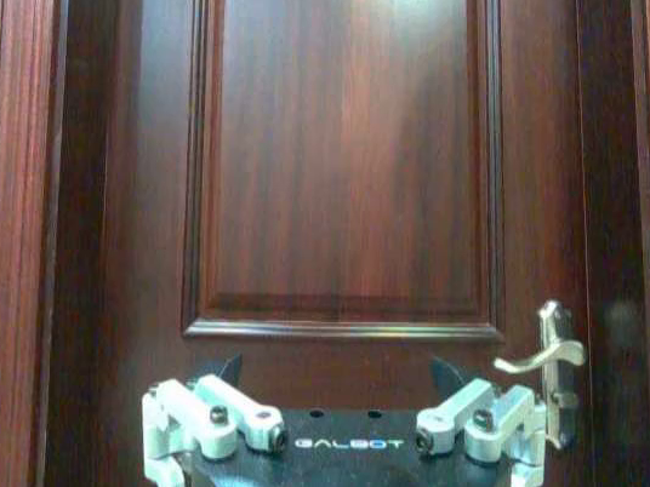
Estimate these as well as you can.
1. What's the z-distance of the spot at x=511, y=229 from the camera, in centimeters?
55.6 centimeters from the camera.
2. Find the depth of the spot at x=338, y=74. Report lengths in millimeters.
570 millimeters or so.
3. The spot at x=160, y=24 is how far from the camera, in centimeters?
Looks like 56.7 centimeters.
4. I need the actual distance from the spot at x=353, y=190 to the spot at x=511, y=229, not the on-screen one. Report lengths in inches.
Estimated: 8.8 inches.
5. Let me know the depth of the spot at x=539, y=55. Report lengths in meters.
Looks like 0.574 meters.
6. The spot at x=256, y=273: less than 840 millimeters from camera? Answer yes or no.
yes
